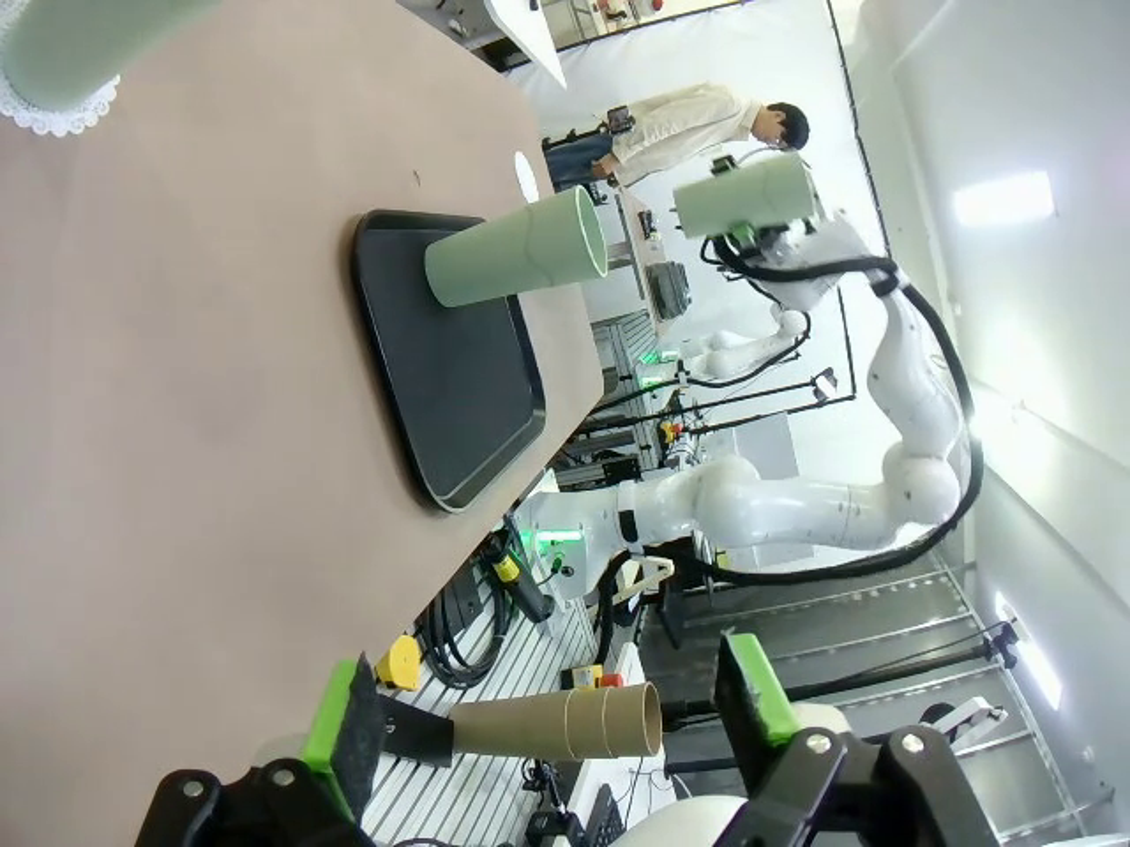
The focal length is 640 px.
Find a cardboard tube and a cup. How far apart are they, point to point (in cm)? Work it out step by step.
Cardboard tube: pixel (523, 727), depth ≈ 66.3 cm
Cup: pixel (548, 246), depth ≈ 52.0 cm
Gap in the image plane ≈ 48.4 cm
Depth gap = 66.3 - 52.0 = 14.3 cm
Straight-line distance = √(gap in the image plane² + depth gap²) = √(48.4² + 14.3²) = 50.5 cm
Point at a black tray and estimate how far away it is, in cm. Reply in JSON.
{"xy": [456, 369], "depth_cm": 61.0}
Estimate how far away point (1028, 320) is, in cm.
264.2
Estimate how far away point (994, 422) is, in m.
3.170
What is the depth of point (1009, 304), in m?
2.779
